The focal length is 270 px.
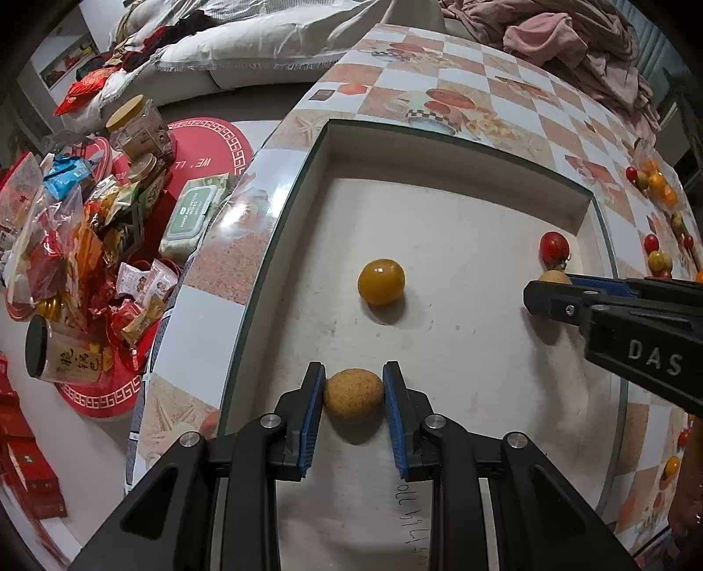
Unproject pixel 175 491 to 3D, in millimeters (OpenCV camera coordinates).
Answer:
(-42, 45, 41)

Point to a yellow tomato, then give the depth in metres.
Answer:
[381,281], 0.129 metres

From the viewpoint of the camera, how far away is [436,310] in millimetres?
142

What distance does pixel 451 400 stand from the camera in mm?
125

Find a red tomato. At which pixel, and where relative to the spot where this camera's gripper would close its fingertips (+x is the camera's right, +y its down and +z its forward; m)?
(553,247), offset (0.128, -0.068, 0.006)

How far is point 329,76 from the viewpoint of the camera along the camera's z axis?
9.20 inches

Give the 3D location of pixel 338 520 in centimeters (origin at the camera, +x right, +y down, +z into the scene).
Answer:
(-0.8, 11.3, 10.5)

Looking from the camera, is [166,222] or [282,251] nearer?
[282,251]

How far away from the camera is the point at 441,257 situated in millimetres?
153

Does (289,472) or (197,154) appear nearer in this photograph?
(289,472)

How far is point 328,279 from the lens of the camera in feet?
0.49

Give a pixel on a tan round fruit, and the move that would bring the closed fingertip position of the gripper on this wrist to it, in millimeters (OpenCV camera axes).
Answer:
[353, 393], offset (0, 3, -25)

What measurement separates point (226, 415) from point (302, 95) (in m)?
1.42

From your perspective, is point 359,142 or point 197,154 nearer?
point 359,142

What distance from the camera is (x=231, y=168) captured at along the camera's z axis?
443mm

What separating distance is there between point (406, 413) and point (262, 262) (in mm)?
87

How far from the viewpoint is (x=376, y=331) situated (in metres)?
0.14

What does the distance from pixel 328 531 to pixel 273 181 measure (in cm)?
22.6

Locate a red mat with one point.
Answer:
(206,149)

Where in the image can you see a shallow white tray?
(589, 211)

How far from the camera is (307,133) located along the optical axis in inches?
7.74

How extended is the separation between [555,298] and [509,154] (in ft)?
0.35
